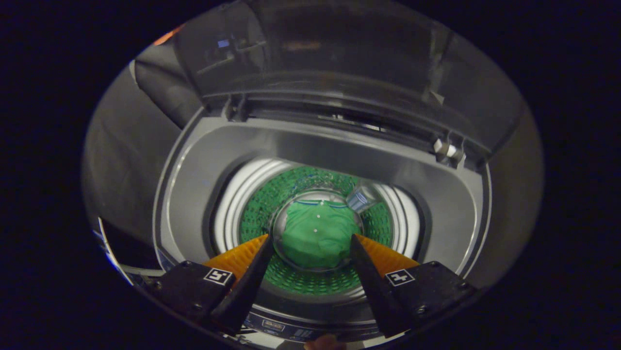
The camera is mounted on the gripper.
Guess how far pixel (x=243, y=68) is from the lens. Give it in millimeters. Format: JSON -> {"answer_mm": 106}
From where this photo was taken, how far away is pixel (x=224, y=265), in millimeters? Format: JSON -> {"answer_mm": 80}
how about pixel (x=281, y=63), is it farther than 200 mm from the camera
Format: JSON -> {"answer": false}
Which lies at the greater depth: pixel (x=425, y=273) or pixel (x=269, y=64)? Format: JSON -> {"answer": "pixel (x=269, y=64)"}
